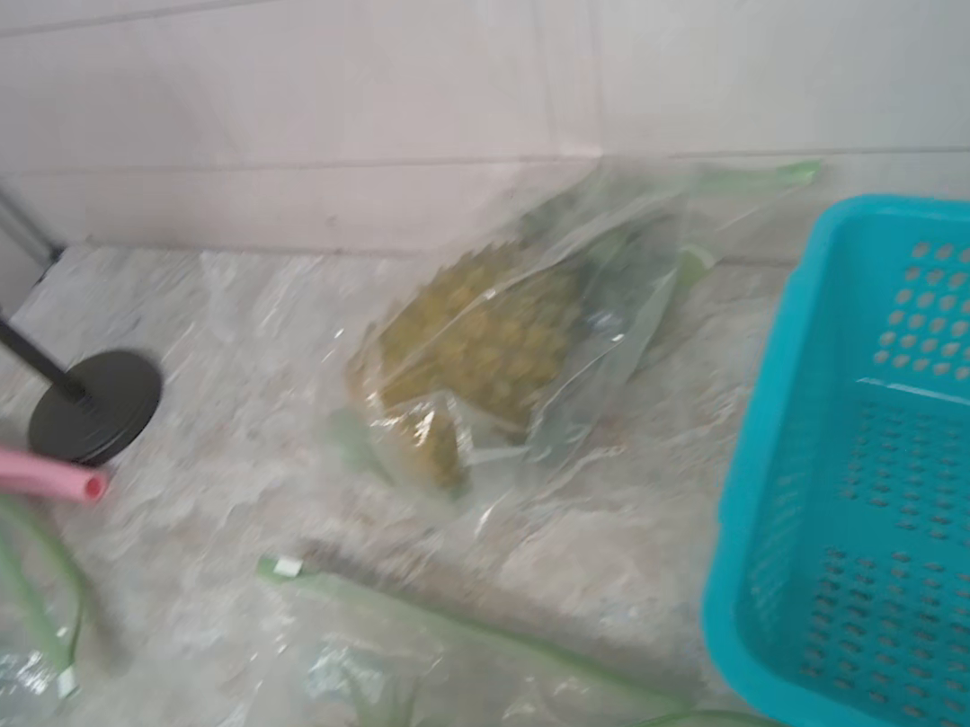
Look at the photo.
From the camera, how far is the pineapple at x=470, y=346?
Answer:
Roughly 327 mm.
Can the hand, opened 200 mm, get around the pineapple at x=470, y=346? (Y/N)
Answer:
Y
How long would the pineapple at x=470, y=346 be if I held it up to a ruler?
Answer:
148 mm end to end.
